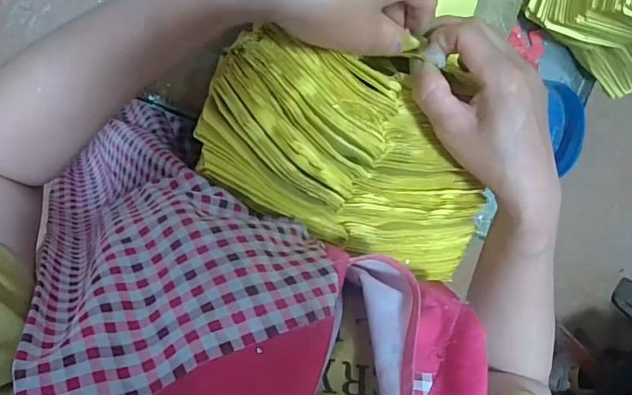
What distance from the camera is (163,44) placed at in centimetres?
21.7

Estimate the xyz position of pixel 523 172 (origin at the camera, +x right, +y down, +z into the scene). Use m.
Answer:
(0.129, -0.016, 0.290)

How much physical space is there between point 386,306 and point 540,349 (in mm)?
173

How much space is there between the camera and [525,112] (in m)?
0.278

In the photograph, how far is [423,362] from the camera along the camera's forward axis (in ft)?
0.878

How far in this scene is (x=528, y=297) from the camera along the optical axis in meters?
0.336

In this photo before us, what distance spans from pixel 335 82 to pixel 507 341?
0.231m

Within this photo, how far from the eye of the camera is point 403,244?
0.355 meters

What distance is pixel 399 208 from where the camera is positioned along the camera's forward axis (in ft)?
1.063

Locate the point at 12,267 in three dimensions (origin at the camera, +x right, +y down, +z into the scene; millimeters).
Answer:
(-148, 33, 207)

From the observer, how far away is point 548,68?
51.1cm

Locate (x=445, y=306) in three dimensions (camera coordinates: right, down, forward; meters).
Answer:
(0.080, 0.068, 0.295)

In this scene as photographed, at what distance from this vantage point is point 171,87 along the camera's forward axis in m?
0.397

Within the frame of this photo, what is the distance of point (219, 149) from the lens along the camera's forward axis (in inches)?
11.78
